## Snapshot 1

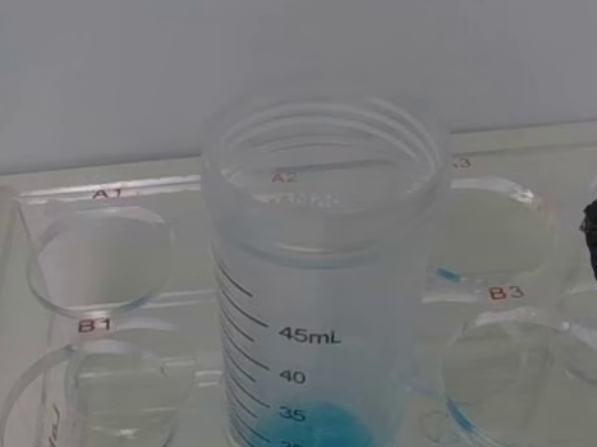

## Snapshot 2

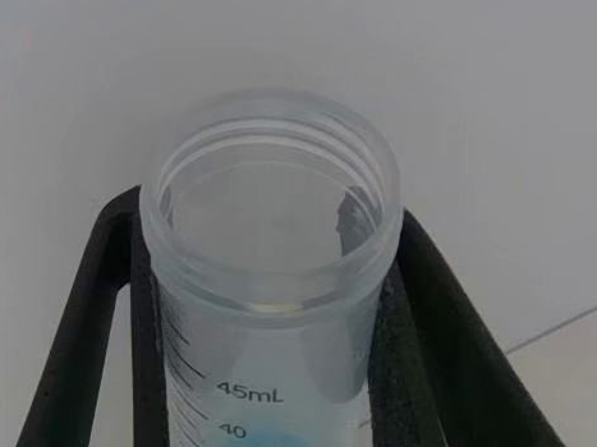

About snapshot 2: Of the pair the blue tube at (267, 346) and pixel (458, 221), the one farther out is pixel (458, 221).
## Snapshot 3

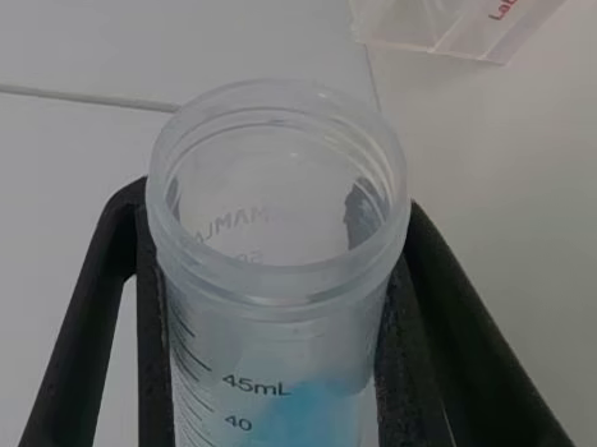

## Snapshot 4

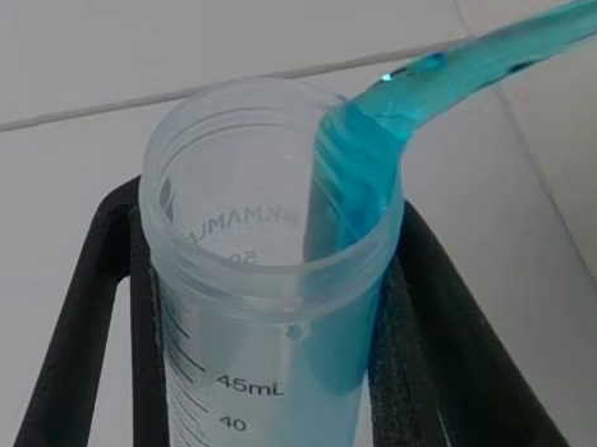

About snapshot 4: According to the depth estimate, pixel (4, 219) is 37 centimetres from the camera.
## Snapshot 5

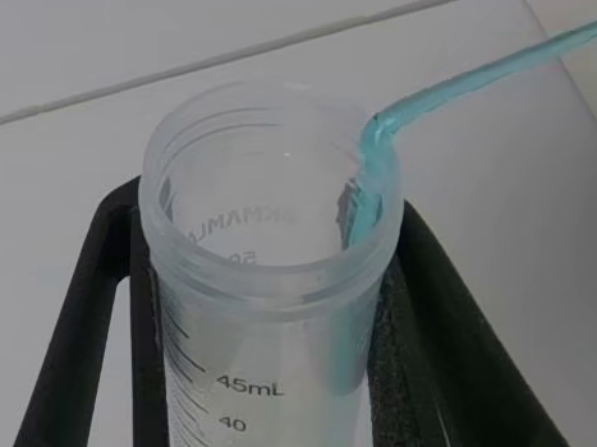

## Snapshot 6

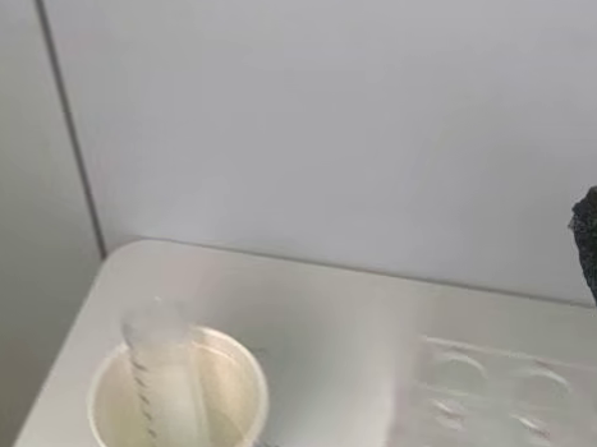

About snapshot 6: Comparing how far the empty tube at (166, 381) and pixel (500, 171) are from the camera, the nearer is the empty tube at (166, 381).
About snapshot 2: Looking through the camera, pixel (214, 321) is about 10 centimetres away.
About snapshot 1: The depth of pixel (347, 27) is 28 centimetres.
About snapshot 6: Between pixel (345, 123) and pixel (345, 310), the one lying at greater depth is pixel (345, 310).
